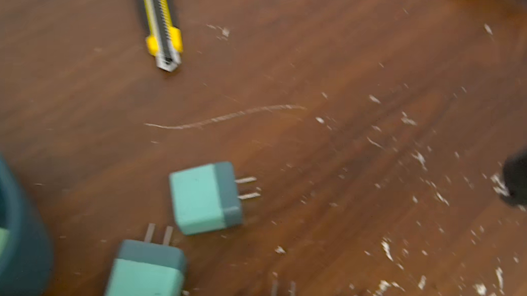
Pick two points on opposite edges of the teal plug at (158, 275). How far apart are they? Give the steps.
Real span ≈ 4.4 cm
Edge pixels: (114, 263), (182, 282)
Apparent span = √((182 − 114)² + (282 − 263)²) = 71 px
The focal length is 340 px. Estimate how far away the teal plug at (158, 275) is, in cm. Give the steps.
Depth = focal length × real span ÷ apparent span = 340 × 4.4 ÷ 71 = 21.1 cm
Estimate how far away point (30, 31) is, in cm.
33.8
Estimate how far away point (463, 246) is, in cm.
26.1
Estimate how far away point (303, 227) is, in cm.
26.1
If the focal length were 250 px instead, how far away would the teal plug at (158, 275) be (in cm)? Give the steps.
Depth = focal length × real span ÷ apparent span = 250 × 4.4 ÷ 71 = 15.5 cm
